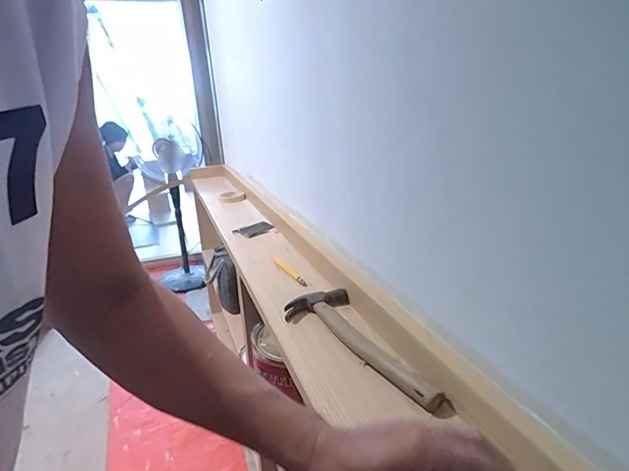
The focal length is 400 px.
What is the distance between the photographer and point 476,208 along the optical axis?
373 mm

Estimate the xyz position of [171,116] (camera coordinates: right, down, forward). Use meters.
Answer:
(-0.867, -0.727, 2.444)

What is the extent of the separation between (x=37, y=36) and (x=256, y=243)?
806mm

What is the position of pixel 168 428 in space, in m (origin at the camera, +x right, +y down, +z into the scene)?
(-0.546, 0.721, 1.499)

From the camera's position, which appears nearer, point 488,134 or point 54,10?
point 54,10

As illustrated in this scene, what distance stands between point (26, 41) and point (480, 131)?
0.968 ft

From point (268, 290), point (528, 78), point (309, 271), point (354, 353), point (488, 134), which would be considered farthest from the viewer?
point (309, 271)

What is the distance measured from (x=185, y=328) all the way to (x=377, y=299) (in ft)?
1.071

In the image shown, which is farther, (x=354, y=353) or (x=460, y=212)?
(x=354, y=353)

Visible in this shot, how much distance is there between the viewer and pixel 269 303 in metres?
0.706

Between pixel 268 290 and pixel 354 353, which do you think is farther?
pixel 268 290

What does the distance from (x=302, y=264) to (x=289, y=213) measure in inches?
6.97

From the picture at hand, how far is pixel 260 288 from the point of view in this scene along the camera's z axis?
2.475 feet

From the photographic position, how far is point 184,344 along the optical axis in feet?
1.065

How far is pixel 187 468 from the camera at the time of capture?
4.464ft

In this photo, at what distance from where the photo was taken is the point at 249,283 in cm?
77.9

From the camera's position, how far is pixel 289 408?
0.308 metres

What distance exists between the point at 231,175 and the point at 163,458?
1.061m

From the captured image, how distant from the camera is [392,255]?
0.586 m

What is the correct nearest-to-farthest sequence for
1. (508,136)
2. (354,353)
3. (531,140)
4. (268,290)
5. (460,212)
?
1. (531,140)
2. (508,136)
3. (460,212)
4. (354,353)
5. (268,290)

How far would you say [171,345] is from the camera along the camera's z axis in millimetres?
322

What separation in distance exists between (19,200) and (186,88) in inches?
94.94

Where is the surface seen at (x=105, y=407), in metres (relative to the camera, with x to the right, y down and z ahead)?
(-0.831, 0.686, 1.602)
